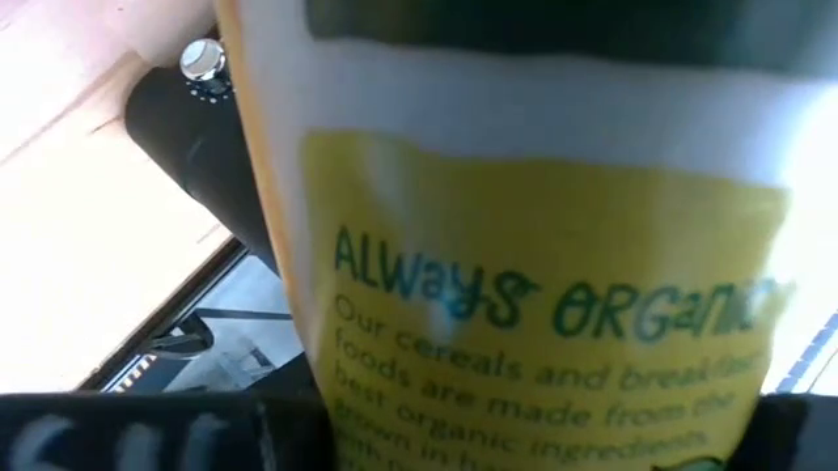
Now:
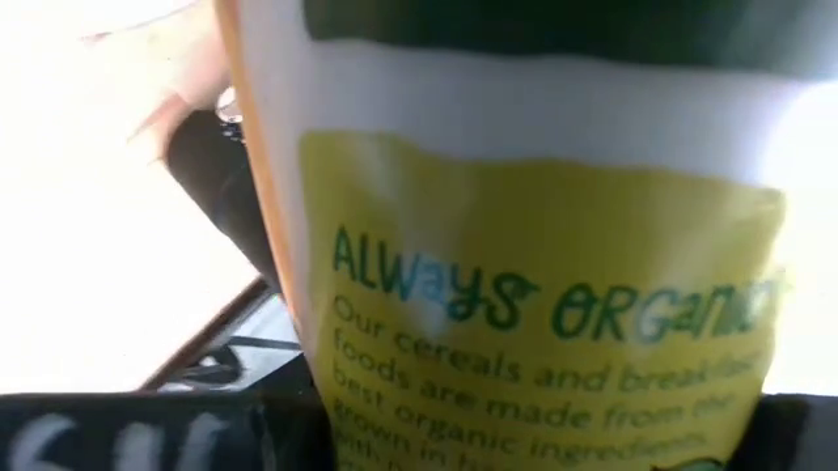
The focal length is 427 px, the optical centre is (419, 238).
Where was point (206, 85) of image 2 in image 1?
[166, 39]
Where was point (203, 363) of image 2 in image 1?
[170, 333]
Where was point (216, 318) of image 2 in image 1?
[180, 290]
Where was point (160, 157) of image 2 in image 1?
[116, 118]
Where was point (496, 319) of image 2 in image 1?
moved
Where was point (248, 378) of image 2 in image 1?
[217, 348]
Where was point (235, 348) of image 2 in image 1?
[202, 320]
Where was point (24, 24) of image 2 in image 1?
out of view
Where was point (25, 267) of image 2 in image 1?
out of view
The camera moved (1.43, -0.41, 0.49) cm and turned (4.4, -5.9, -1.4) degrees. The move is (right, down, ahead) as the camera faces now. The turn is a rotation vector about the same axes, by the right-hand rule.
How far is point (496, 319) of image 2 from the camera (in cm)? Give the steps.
In image 1: it moved, so can't triangulate
Depth by eye ~ 5.6 cm
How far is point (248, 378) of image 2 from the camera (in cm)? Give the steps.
In image 1: (217, 348)
Lens distortion: small
With the camera's turn undone = (217, 348) rotated by (-4.4, 5.9, 1.4) degrees = (262, 374)
Disparity in x = 262 - 248 = 14 px
Pixels from centre = 262 - 419 = -157 px
Depth = (focal length * move right - pixels from centre * move ahead) / disparity = (427 * 1.43 - (-157) * 0.49) / 14 = (610.61 - (-76.93)) / 14 = 687.54 / 14 = 49.1 cm
